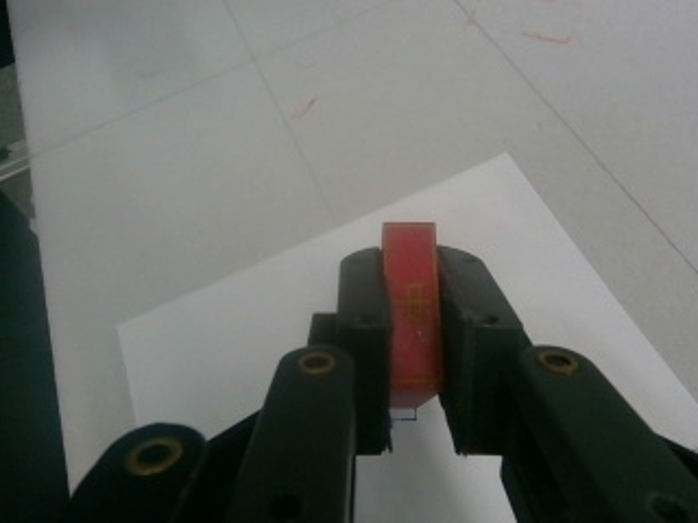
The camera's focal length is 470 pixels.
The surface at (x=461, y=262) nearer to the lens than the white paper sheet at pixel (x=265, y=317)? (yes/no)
yes
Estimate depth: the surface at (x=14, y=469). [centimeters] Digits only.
16.8
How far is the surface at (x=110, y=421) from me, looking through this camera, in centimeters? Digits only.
15.0
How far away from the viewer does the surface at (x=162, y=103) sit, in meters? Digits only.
0.207
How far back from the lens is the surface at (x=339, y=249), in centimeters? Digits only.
16.1
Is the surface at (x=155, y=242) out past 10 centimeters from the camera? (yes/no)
yes
